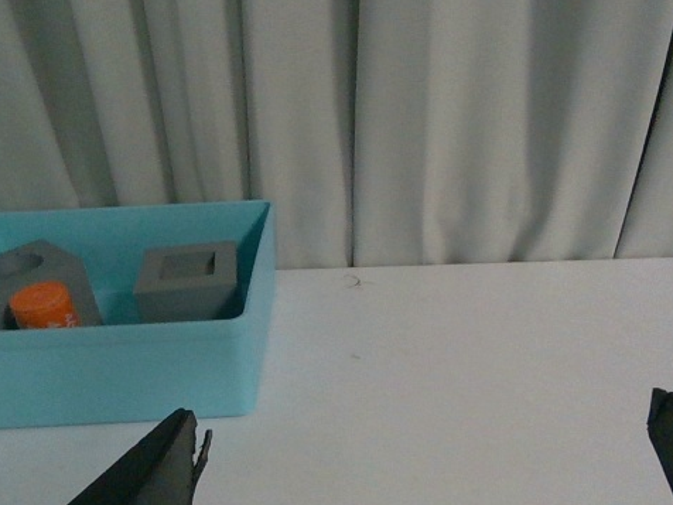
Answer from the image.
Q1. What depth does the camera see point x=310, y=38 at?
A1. Around 56.2 centimeters.

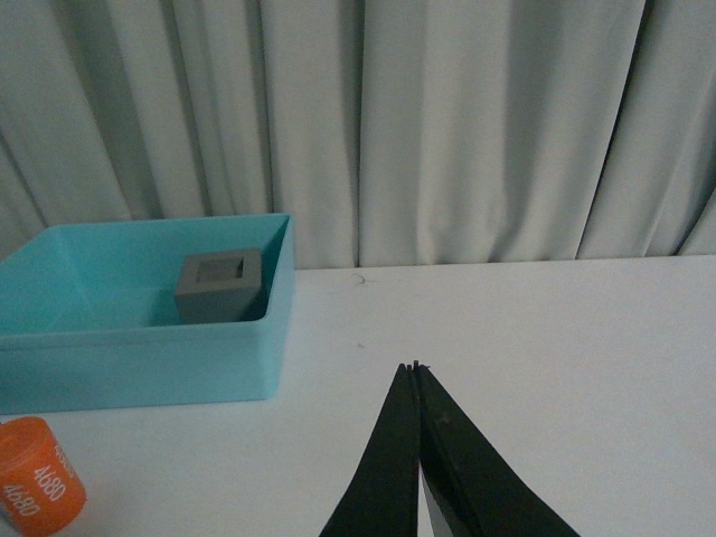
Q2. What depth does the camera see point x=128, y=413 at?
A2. Around 43.3 centimeters.

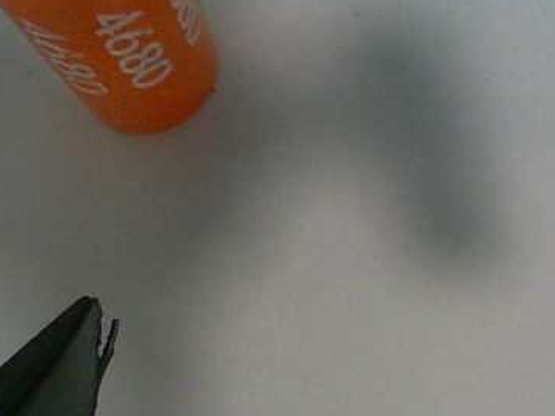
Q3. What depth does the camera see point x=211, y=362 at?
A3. Around 17.1 centimeters.

